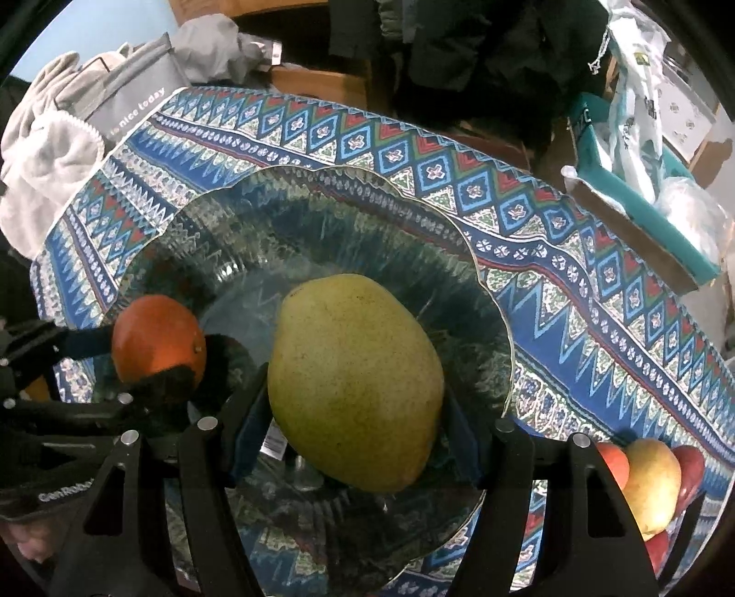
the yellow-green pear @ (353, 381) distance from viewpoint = 7.6 centimeters
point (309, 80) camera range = 59.9 centimeters
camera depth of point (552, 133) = 38.9 centimeters
